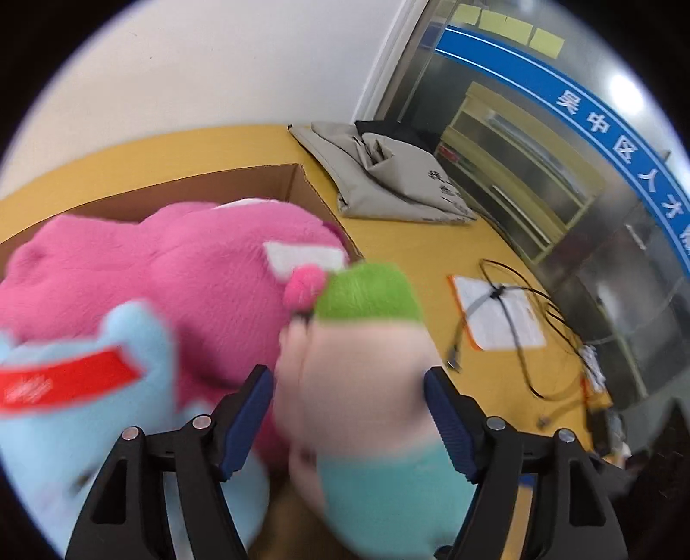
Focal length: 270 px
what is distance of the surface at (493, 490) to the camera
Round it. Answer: 4 centimeters
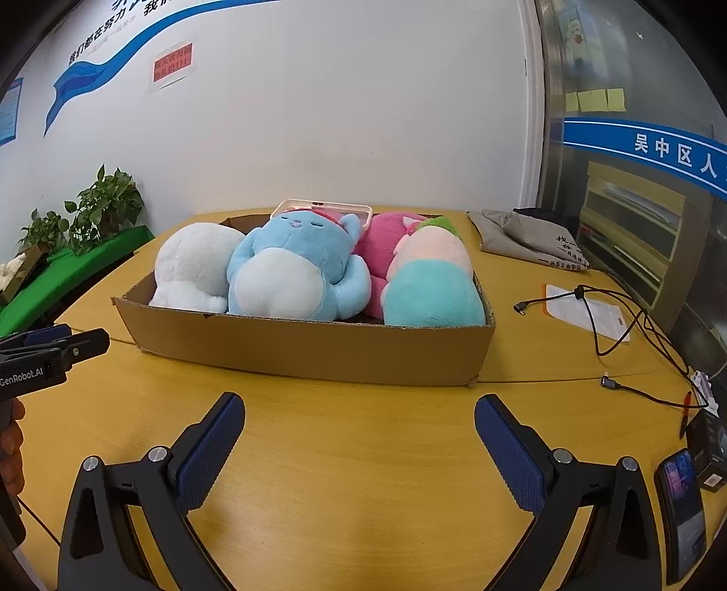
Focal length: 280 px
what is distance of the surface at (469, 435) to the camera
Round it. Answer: 23 centimeters
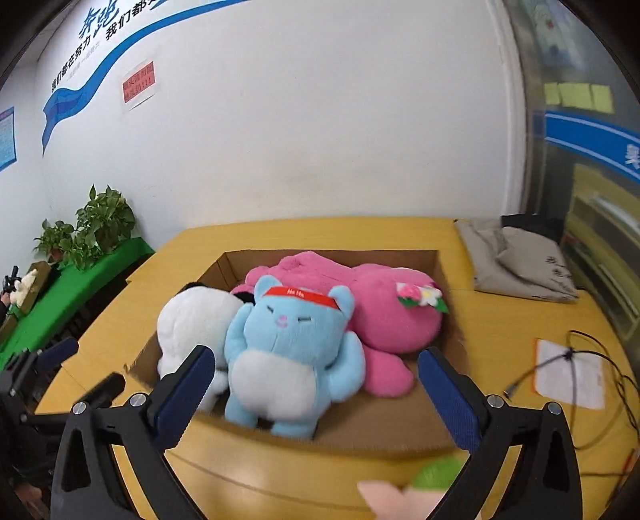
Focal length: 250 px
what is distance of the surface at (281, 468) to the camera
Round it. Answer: 22 centimeters
